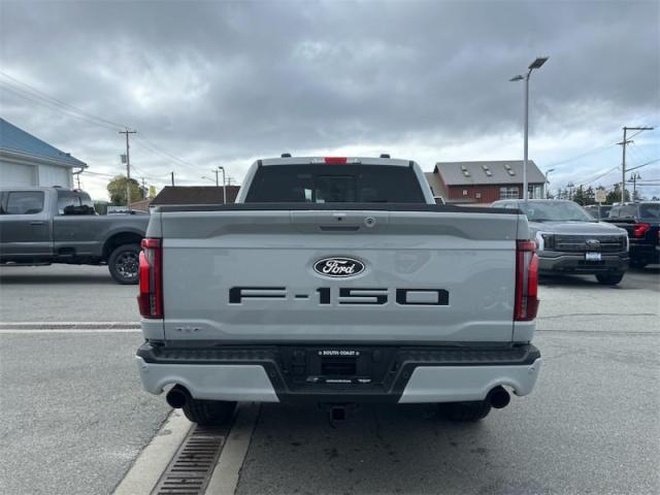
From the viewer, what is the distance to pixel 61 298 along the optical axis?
9500 mm

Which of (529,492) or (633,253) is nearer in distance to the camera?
(529,492)

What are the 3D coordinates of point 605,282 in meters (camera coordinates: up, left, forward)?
(-0.78, -6.19, 11.24)

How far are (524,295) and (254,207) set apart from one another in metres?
1.58

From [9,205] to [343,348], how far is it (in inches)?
426

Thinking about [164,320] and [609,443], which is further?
[609,443]

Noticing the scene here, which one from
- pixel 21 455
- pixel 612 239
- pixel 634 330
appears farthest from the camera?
pixel 612 239

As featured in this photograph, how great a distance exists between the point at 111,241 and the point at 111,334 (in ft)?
15.3

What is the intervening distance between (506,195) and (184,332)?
233 ft

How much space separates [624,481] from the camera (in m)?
3.15

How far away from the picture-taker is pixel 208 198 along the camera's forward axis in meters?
76.3

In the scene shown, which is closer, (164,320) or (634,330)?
(164,320)

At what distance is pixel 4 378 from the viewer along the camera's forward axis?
4.95m

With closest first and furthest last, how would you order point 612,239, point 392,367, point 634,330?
point 392,367 < point 634,330 < point 612,239

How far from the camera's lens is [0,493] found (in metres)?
2.99

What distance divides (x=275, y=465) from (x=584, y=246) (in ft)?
29.7

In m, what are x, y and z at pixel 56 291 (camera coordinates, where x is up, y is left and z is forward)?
(-0.91, 5.67, 10.37)

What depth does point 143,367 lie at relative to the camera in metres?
2.79

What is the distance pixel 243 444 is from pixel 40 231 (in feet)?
30.0

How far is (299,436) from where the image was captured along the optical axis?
375 cm

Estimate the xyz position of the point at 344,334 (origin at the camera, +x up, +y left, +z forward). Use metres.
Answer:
(-0.49, -0.08, 2.82)

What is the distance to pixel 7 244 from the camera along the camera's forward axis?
10.7m

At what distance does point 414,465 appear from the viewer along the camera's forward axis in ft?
10.9
